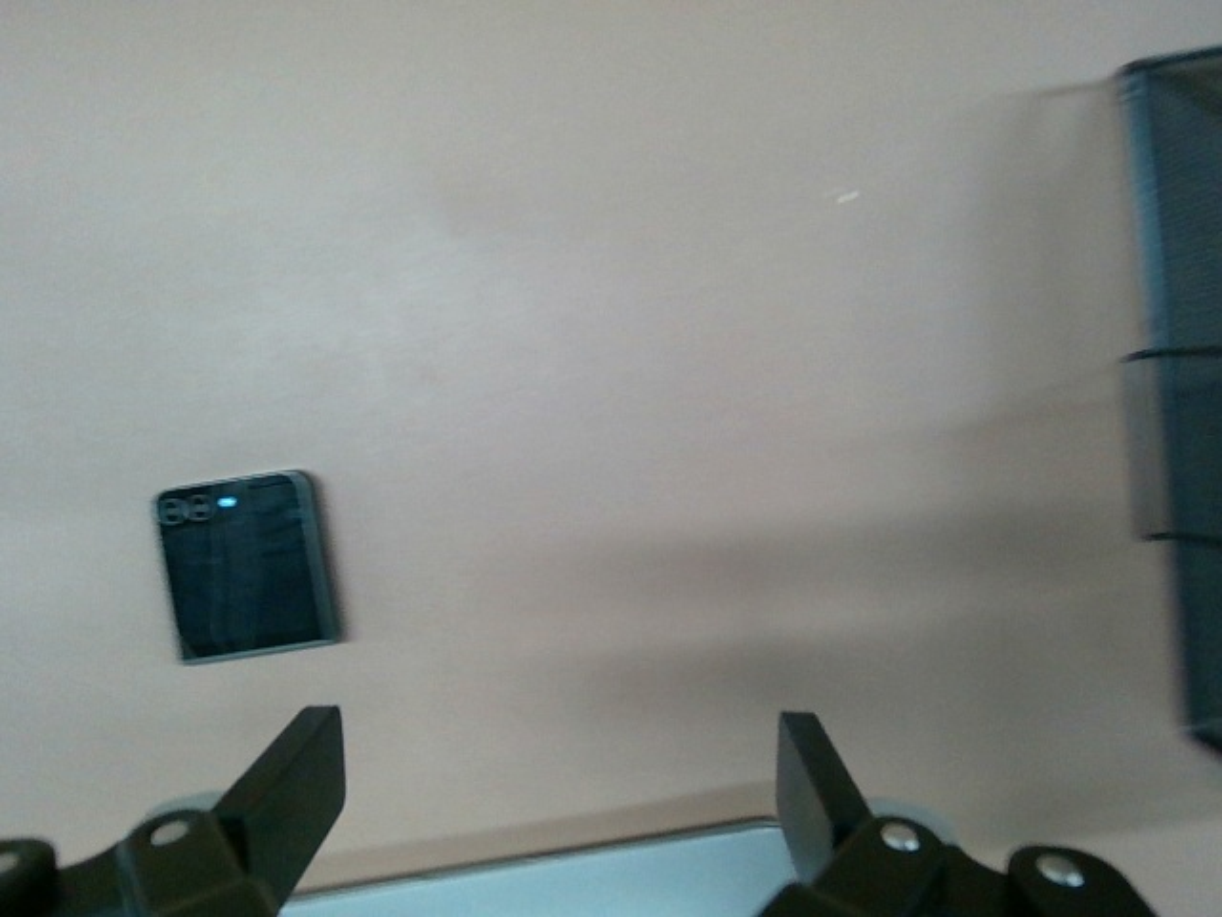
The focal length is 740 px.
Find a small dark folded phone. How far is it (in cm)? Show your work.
Location: (249, 566)
Endpoints: (231, 477), (263, 654)
Apparent size = sqrt((263 - 231)^2 + (654 - 477)^2) = 180 px
True size: about 8.7 cm
Distance = focal length * true size / apparent size = 740 * 8.7 / 180 = 35.8 cm
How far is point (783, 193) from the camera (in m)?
0.349
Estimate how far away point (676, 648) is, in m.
0.361
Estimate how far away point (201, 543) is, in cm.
35.3
